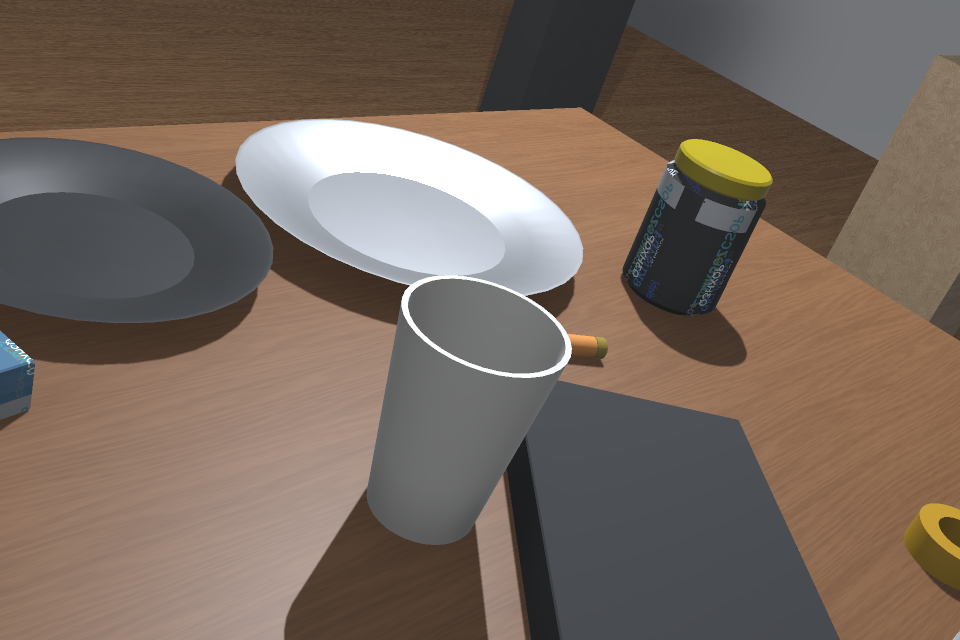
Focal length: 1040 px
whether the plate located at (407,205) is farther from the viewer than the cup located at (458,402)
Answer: yep
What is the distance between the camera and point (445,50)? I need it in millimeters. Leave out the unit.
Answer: 4159
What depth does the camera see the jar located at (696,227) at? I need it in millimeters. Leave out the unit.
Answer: 757
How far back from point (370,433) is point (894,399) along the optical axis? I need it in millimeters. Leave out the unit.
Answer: 230
